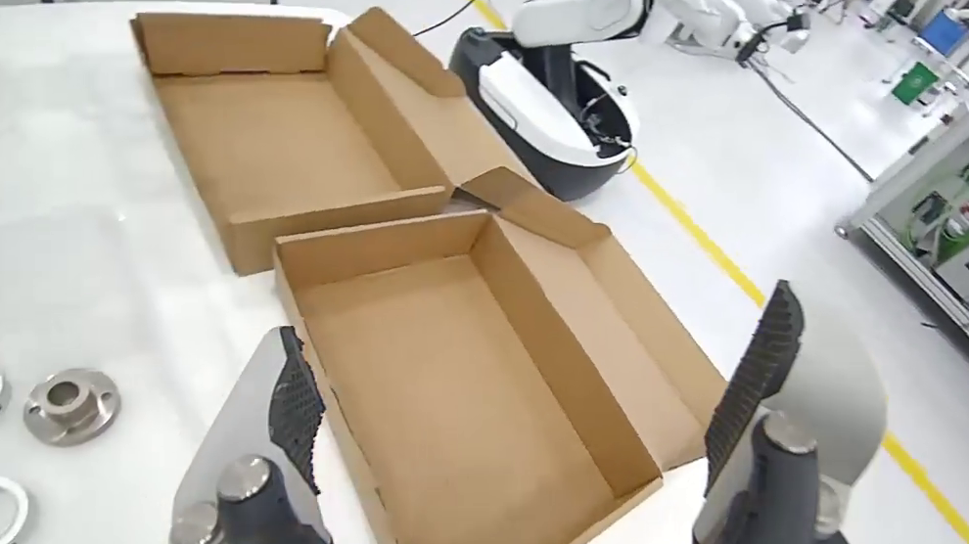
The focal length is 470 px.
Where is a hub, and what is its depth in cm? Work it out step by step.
Position in the image: (71, 406)
Edge pixels: (55, 373), (88, 441)
Size in pixels = sqrt((88 - 55)^2 + (441 - 373)^2) = 76 px
Real size: about 5.1 cm
Depth = focal length * real size / size in pixels = 470 * 5.1 / 76 = 31.5 cm
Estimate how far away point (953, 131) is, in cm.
222.0
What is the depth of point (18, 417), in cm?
30.3
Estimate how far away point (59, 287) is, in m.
0.360
